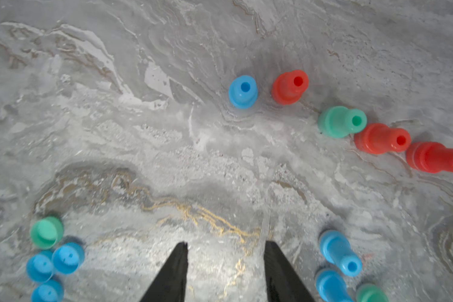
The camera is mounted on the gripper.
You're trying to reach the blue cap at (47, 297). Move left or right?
left
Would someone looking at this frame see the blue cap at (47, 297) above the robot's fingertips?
nope
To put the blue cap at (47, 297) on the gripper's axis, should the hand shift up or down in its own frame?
down
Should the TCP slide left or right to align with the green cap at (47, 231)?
left
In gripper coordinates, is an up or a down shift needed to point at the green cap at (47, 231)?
down
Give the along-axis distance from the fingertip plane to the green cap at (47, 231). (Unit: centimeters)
7.2
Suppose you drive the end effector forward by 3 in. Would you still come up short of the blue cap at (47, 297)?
nope
